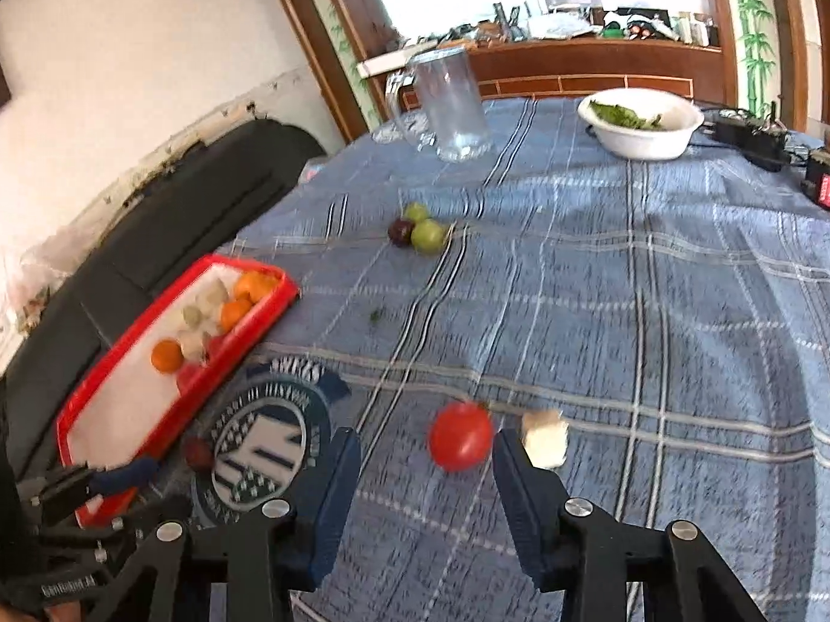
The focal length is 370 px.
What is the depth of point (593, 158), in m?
0.36
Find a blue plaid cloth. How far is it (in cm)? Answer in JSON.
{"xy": [708, 327], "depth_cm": 17.9}
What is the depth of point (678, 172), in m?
0.27
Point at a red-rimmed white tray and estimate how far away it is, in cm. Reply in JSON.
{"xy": [130, 410], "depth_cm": 29.1}
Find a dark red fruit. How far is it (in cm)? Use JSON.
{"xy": [399, 232], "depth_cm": 32.5}
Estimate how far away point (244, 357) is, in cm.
29.7
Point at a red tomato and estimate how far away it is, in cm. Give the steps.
Location: (460, 439)
Edges: (460, 402), (460, 471)
Size in the image = 471 − 402 = 69 px
Real size ≈ 3.3 cm
Distance = focal length × real size / size in the image = 370 × 3.3 / 69 = 17.7 cm
